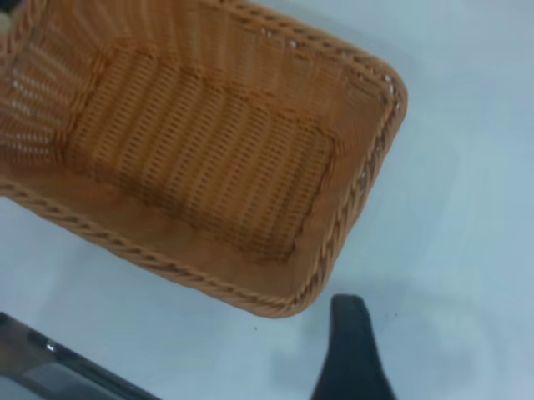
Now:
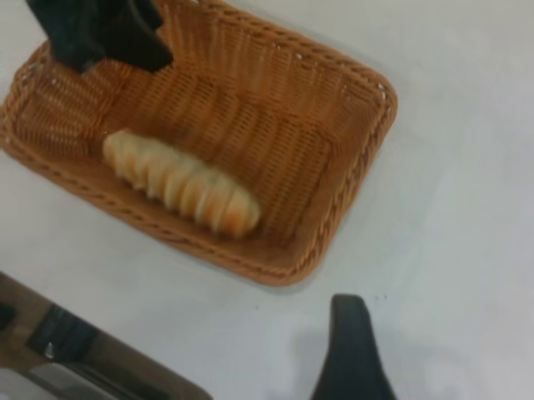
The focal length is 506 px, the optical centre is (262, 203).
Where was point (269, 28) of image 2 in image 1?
[257, 12]
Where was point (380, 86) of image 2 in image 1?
[388, 78]
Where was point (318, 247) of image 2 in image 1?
[320, 271]
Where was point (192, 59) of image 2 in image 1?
[172, 49]
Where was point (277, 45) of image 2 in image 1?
[267, 32]
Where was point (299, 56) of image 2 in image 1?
[293, 44]
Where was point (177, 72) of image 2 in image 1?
[157, 63]
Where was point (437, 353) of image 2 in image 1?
[456, 372]
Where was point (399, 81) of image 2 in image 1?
[407, 65]
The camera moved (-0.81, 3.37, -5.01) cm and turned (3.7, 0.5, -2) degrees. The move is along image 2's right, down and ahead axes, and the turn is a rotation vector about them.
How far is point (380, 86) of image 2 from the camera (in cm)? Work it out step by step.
Same point in image 1: (388, 78)
Lens distortion: small
Corrected for the turn = (388, 78) rotated by (-3.7, -0.5, 2) degrees = (385, 117)
Parallax in y = 117 − 86 = 31 px
Pixels from centre = 117 − 203 = -86 px
Depth = (focal length × move down − pixels from centre × move ahead) ÷ parallax = (506 × 3.37 − (-86) × (-5.01)) ÷ 31 = (1705.22 − 430.86) ÷ 31 = 1274.36 ÷ 31 = 41.1 cm
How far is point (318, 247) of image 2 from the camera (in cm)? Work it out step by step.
Same point in image 1: (320, 271)
Lens distortion: small
Corrected for the turn = (320, 271) rotated by (-3.7, -0.5, 2) degrees = (313, 306)
Parallax in y = 306 − 247 = 59 px
Pixels from centre = 306 − 203 = 103 px
Depth = (focal length × move down − pixels from centre × move ahead) ÷ parallax = (506 × 3.37 − 103 × (-5.01)) ÷ 59 = (1705.22 − (-516.03)) ÷ 59 = 2221.25 ÷ 59 = 37.6 cm
